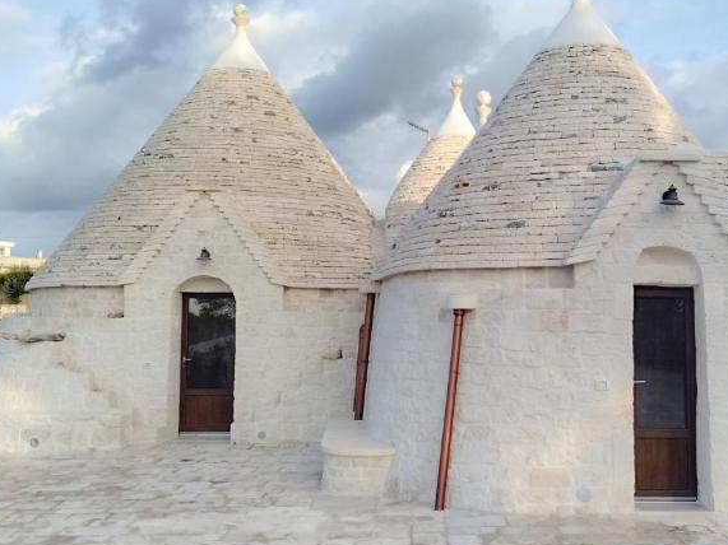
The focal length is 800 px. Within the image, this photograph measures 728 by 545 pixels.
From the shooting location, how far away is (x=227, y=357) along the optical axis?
1359 centimetres

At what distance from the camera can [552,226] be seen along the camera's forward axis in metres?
8.42

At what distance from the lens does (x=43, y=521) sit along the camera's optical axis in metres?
8.44

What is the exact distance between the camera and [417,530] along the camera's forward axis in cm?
760

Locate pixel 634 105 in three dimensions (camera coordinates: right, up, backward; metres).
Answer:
(3.33, 2.07, -9.59)

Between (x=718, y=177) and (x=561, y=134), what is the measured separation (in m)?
1.85

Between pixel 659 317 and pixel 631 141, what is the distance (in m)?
2.16

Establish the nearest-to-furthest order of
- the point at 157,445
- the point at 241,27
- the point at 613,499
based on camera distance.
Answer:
the point at 613,499 → the point at 157,445 → the point at 241,27

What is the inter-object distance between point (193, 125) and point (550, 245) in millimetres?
8665

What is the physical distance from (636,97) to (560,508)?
5107 mm

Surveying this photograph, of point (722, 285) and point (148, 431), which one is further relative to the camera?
point (148, 431)

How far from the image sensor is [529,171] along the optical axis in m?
9.06

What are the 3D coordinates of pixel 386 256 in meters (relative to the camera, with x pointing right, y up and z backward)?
(0.31, 0.21, -10.41)

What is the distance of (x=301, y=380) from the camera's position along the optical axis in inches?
508

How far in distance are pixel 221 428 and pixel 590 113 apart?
310 inches

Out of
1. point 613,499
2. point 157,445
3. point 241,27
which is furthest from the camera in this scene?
point 241,27

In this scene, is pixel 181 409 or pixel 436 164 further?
pixel 436 164

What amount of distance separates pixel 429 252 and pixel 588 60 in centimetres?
348

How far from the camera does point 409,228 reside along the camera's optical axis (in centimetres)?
1008

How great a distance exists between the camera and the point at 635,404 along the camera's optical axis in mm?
8408

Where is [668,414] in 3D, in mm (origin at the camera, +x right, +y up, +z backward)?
(3268, -1527, -8353)

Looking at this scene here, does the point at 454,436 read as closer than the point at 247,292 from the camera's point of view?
Yes

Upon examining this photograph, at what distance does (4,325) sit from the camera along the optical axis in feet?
43.6
